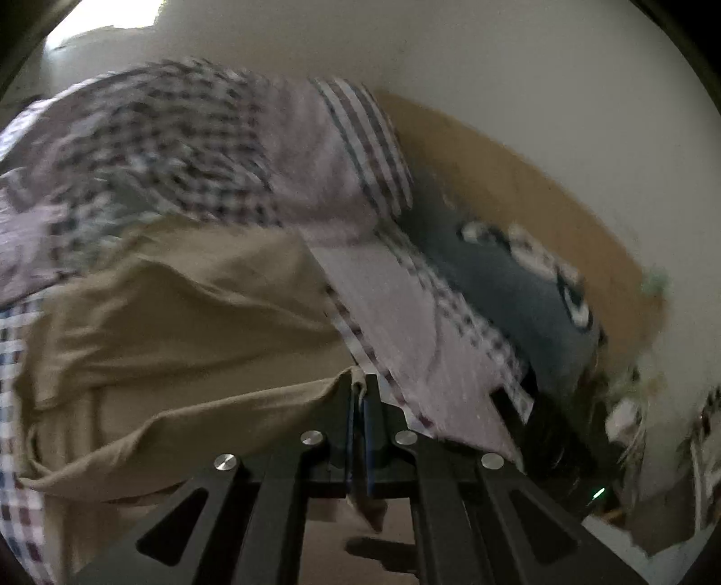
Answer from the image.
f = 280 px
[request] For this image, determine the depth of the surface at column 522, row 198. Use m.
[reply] 0.763 metres.
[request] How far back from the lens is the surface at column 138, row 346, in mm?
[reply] 240 millimetres.
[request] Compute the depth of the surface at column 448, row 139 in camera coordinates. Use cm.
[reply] 90.0 centimetres.
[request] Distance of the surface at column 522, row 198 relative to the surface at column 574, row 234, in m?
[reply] 0.221 metres.
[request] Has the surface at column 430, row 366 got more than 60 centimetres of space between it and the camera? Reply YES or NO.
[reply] NO.
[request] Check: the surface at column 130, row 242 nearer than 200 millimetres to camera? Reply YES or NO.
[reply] NO.
